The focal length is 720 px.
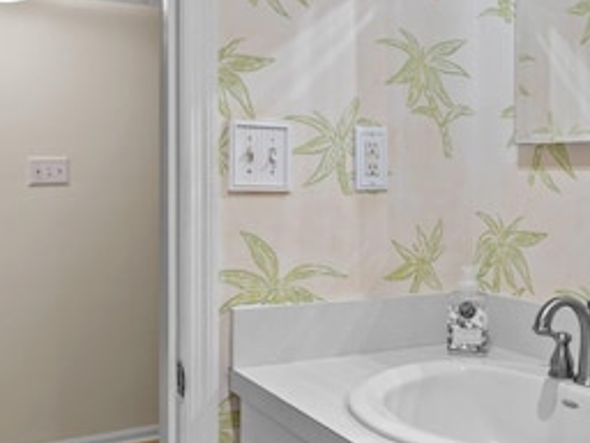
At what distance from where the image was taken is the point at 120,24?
11.3 feet

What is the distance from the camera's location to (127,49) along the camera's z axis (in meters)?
3.49

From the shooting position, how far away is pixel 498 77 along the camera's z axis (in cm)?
145

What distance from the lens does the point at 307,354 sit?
4.43ft

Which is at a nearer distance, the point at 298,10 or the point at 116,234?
the point at 298,10

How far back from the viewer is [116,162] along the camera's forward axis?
351cm

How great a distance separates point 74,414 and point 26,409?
22 centimetres

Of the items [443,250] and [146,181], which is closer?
[443,250]

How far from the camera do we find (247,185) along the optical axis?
1.30m

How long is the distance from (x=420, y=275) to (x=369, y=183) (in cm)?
23

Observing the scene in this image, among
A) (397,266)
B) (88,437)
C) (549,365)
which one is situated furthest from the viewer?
(88,437)

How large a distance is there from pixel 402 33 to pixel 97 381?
2642 millimetres

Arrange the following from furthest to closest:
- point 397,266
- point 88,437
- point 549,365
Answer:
1. point 88,437
2. point 397,266
3. point 549,365

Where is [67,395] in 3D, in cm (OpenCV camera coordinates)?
(-104, 79, 345)

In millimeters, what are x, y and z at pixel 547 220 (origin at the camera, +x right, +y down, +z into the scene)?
(484, -4, 1357)

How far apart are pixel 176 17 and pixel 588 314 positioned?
84 centimetres

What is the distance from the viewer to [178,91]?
126 cm

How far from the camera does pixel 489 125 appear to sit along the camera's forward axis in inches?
58.4

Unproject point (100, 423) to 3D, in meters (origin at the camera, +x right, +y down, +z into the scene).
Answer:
(-0.91, 0.94, 3.53)

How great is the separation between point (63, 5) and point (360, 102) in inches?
94.6

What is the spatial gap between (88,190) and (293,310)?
2.36 m

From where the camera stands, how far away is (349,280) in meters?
1.40

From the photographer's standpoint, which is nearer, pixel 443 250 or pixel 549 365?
pixel 549 365
